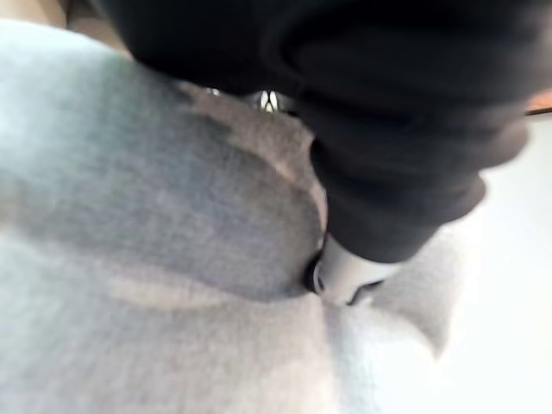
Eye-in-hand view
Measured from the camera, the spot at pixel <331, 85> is 46 millimeters away.
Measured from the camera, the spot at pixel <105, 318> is 73 millimeters away.
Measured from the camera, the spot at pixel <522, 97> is 39 millimeters away.
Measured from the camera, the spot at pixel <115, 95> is 85 millimeters away.
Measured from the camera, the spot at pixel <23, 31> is 84 millimeters away.
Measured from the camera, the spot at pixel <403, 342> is 118 millimeters away.
